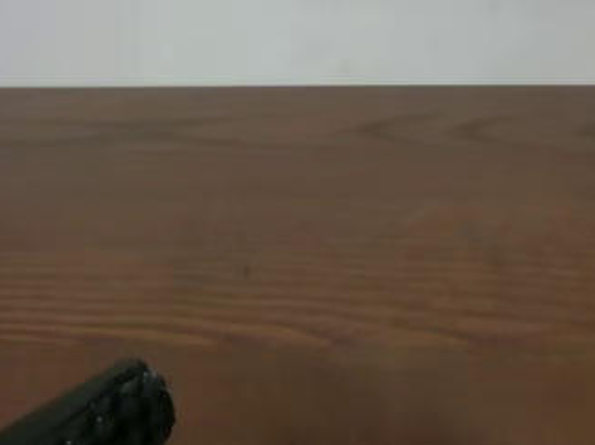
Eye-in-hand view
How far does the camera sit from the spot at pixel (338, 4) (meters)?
0.570
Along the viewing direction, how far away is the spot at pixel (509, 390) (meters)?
0.285
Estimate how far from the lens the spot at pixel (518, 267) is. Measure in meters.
0.357
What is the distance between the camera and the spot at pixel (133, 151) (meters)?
0.531
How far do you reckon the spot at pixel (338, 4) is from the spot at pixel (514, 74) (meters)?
0.191
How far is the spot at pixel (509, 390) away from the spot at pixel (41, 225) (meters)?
0.334
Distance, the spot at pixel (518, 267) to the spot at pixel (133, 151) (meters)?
0.334
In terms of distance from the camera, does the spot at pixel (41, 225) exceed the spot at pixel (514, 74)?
no
